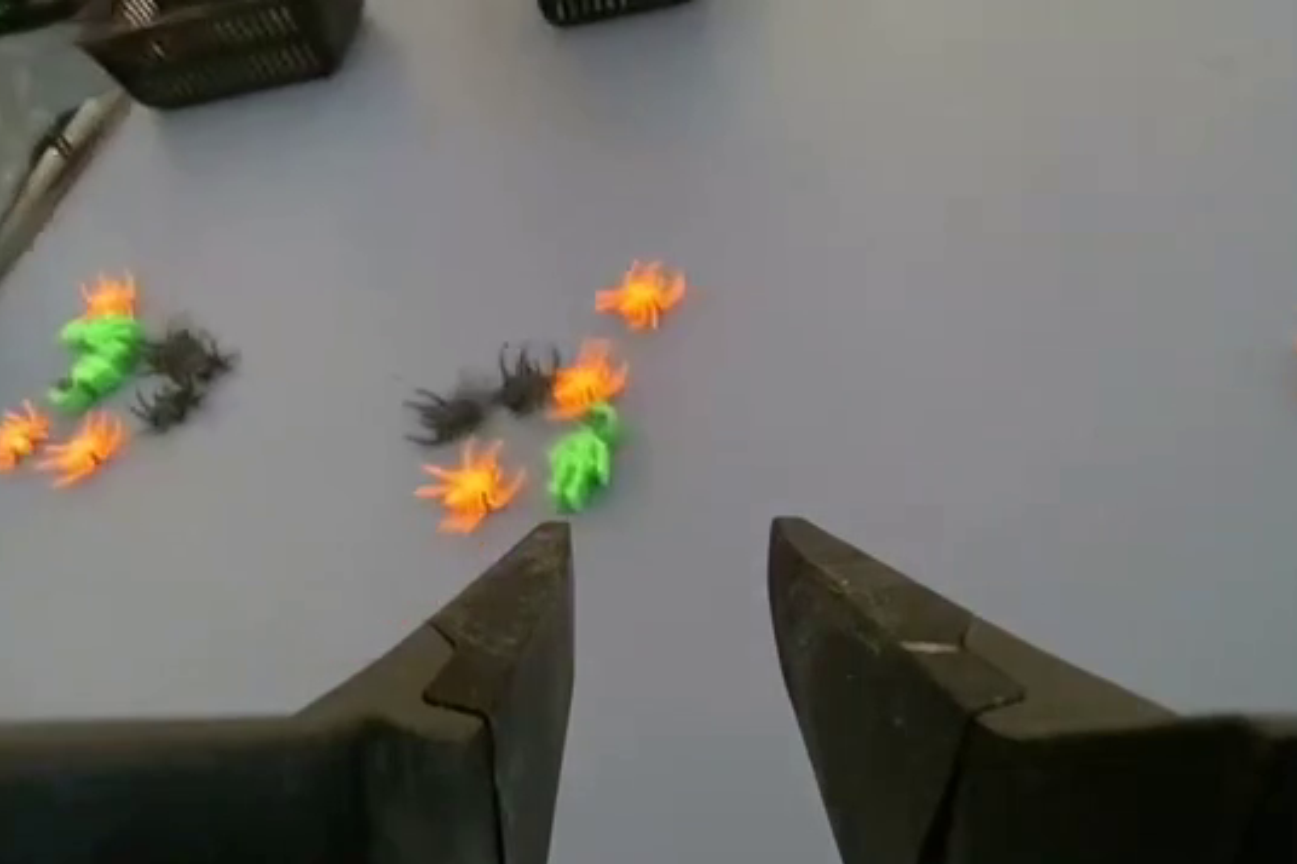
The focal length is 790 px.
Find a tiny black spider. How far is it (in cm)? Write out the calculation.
Location: (173, 402)
Endpoints: (138, 416), (201, 397)
Span in the image = sqrt((201 - 138)**2 + (416 - 397)**2) = 66 px
Actual span ~ 2.5 cm
Distance = focal length * actual span / span in the image = 790 * 2.5 / 66 = 29.9 cm
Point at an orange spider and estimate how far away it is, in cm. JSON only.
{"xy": [6, 446], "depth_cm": 31.2}
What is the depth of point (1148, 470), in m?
0.209
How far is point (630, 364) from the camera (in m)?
0.272
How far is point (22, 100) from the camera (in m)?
2.332
